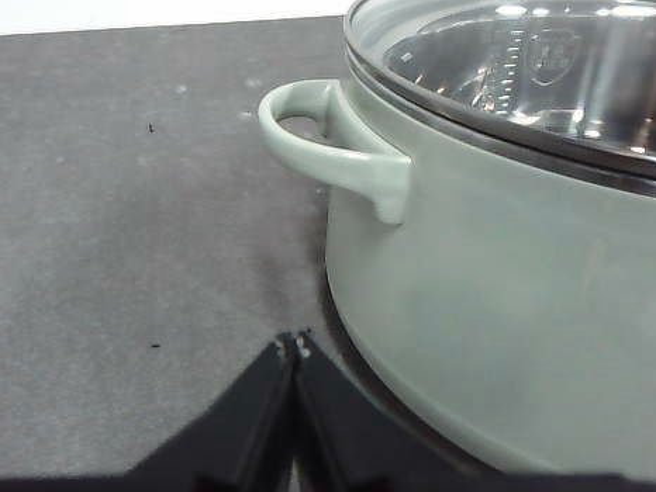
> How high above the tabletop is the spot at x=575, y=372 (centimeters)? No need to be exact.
7
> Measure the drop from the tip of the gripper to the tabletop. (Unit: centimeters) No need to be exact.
12
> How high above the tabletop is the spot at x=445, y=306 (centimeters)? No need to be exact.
8
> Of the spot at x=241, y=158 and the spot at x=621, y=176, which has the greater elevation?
spot at x=621, y=176
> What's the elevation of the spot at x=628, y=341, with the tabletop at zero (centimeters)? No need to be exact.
9
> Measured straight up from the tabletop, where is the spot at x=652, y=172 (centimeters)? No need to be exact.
14
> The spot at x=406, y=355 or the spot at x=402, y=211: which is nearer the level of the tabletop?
spot at x=406, y=355
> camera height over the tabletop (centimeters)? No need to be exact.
22
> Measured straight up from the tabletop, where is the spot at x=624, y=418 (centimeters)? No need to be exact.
6
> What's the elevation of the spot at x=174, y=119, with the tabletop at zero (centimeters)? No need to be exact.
0
